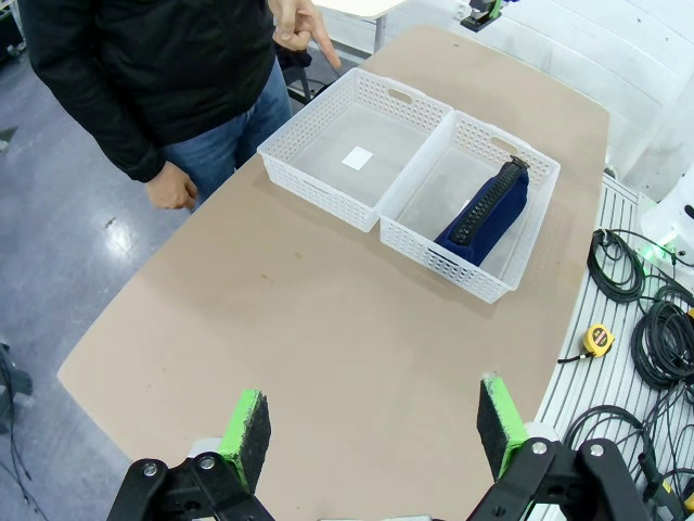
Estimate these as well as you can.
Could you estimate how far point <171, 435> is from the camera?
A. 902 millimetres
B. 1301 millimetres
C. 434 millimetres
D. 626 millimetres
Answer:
C. 434 millimetres
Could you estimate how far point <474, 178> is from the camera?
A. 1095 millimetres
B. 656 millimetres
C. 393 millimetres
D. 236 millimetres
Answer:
B. 656 millimetres
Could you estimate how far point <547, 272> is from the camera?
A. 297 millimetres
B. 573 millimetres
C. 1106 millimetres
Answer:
B. 573 millimetres
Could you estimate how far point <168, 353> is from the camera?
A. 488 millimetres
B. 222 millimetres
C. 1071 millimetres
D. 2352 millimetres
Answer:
A. 488 millimetres
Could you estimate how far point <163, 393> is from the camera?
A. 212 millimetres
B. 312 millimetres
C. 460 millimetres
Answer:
C. 460 millimetres
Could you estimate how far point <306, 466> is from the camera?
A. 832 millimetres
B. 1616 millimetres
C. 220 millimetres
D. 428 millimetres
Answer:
D. 428 millimetres
